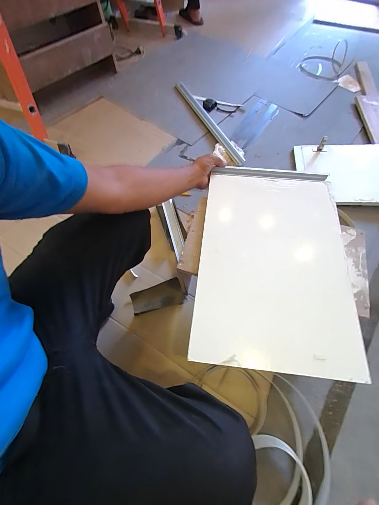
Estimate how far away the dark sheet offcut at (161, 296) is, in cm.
73.6
